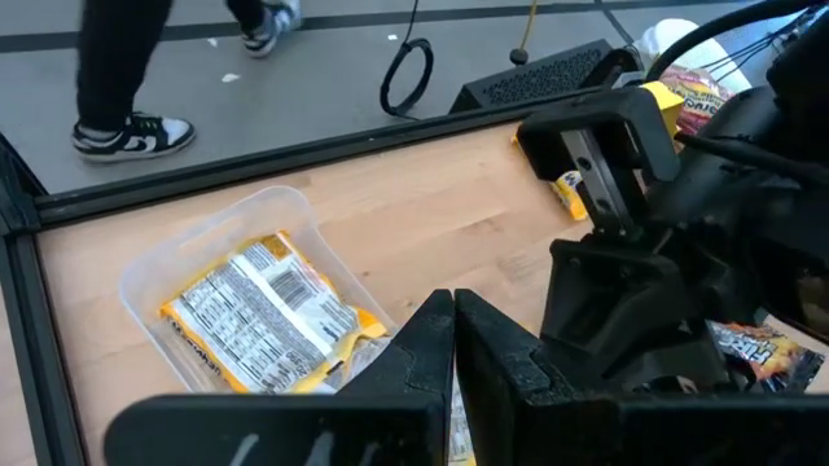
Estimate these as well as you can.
Compute the distance between the fingertips and the yellow Maruchan packet at pixel x=268, y=325.
(A) 0.252 metres
(B) 0.371 metres
Answer: A
would 0.1 metres of forward travel leave the gripper short of the black frame rail at pixel x=35, y=212
(A) No
(B) Yes
Answer: B
Do you need to move left to be aligned with the black frame rail at pixel x=35, y=212?
(A) No
(B) Yes
Answer: B
